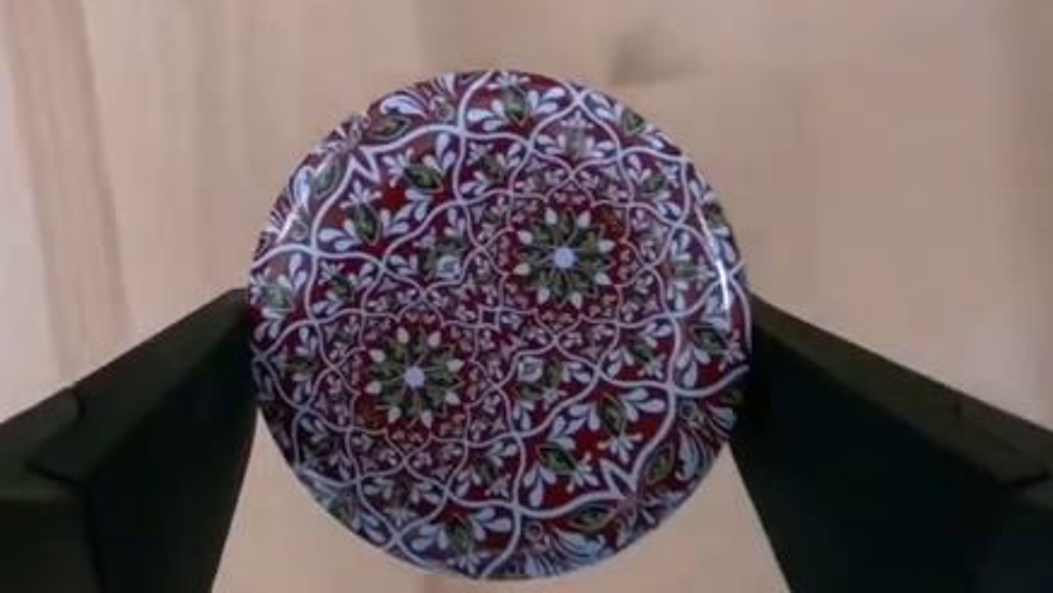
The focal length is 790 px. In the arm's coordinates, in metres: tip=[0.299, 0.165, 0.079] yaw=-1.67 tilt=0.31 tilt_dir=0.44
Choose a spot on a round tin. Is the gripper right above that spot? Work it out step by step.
Round tin: at (497, 319)
Spot straight below the gripper: (496, 325)
Error right in the image ≈ 0.001 m
Error up in the image ≈ 0.005 m
Image right, in the arm's axes = (cos(yaw), sin(yaw)) = (cos(-1.67), sin(-1.67)) = (-0.099, -0.995)
Image up, in the arm's axes = (-sin(yaw), cos(yaw)) = (0.995, -0.099)
Move = error right × image right + error up × image up = 0.001 × (-0.099, -0.995) + 0.005 × (0.995, -0.099) = (0.005, -0.001) m
New position = tip + move = (0.299, 0.165) + (0.005, -0.001) = (0.304, 0.164) m
Length of the move = √(0.005² + (-0.001)²) = 0.005 m
Lined up (within 0.02 m)? 0.005 < 0.02, so yes
